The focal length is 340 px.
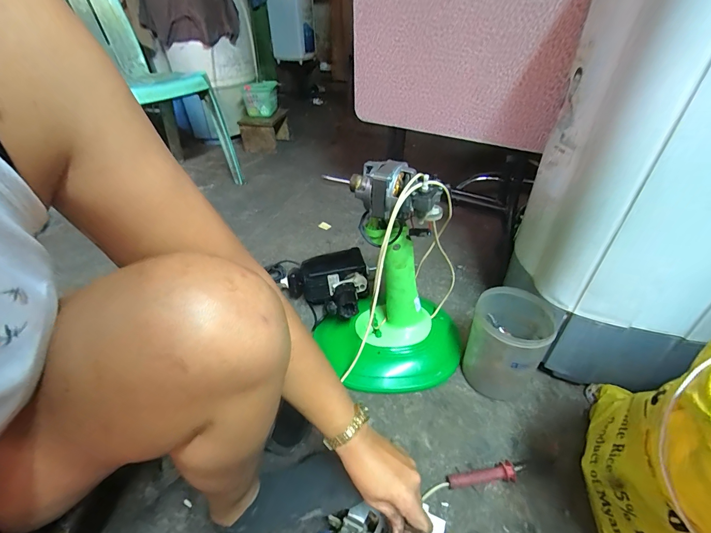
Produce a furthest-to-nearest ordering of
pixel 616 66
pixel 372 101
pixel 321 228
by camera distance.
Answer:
pixel 321 228 → pixel 372 101 → pixel 616 66

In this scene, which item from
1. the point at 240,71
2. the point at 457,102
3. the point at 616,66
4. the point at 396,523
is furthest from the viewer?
the point at 240,71

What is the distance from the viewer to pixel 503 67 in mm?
743

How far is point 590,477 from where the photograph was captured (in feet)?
1.593

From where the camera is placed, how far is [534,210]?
2.196 ft

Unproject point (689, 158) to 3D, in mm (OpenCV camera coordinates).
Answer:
(413, -134, 422)

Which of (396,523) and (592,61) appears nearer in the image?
(396,523)

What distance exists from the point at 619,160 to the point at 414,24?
0.559 meters

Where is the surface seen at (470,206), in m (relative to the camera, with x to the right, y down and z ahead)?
(0.405, -0.213, 1.205)

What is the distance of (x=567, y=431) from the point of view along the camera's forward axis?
62.0cm

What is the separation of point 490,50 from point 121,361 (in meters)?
0.887

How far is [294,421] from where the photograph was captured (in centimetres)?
56.9

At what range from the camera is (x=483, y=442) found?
611 millimetres

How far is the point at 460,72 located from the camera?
78.7cm

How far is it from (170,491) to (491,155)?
1.318 meters

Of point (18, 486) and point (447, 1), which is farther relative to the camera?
point (447, 1)

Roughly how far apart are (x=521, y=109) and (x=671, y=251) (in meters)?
0.438

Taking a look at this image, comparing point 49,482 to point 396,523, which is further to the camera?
point 396,523

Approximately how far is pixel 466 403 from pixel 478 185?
864 mm

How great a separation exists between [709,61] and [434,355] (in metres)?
0.589

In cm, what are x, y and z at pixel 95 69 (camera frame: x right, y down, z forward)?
(-15.0, -11.4, 19.7)

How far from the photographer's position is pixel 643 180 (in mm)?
463

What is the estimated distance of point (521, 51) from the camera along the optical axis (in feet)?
2.285
